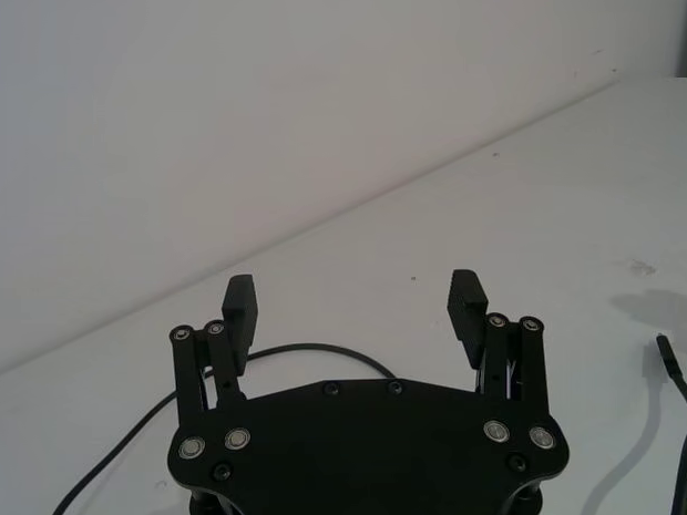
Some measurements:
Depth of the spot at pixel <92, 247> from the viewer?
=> Depth: 43.0 cm.
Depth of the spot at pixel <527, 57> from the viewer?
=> Depth: 69.7 cm.
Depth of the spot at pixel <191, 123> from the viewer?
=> Depth: 43.4 cm.
